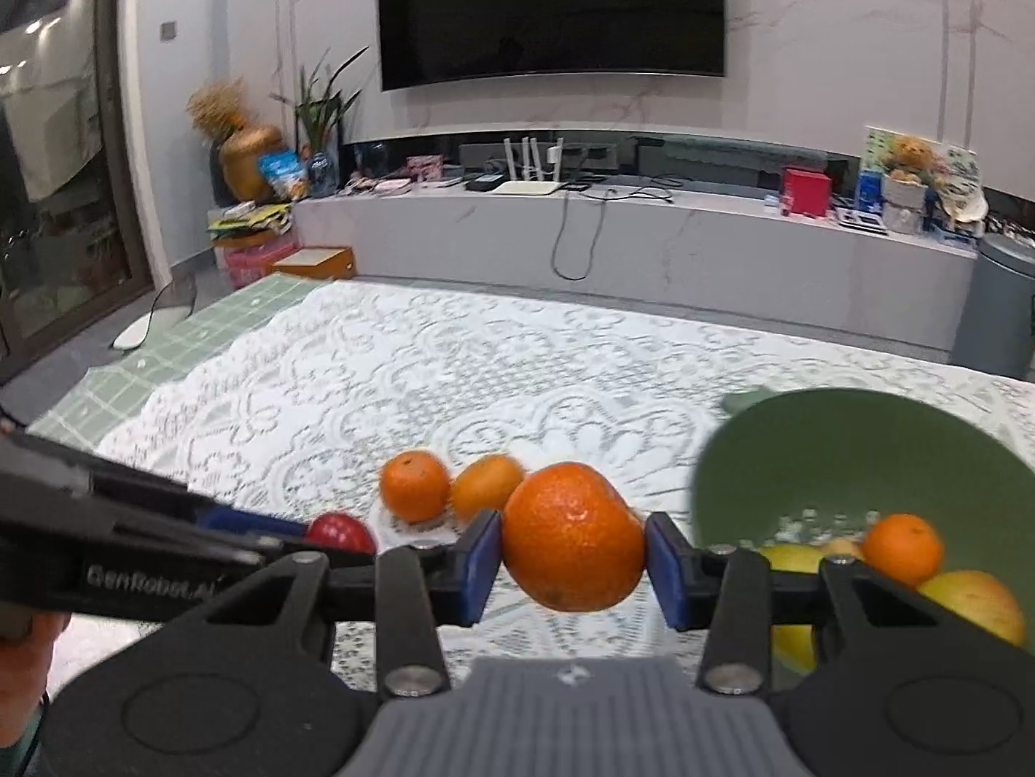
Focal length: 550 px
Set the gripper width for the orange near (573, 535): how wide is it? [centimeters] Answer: The real width of the orange near (573, 535) is roughly 3 cm.
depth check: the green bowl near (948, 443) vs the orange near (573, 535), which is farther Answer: Checking the green bowl near (948, 443) against the orange near (573, 535), the farther from the camera turns out to be the green bowl.
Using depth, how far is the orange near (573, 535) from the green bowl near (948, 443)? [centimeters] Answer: The distance from the orange near (573, 535) to the green bowl near (948, 443) is 24 cm.
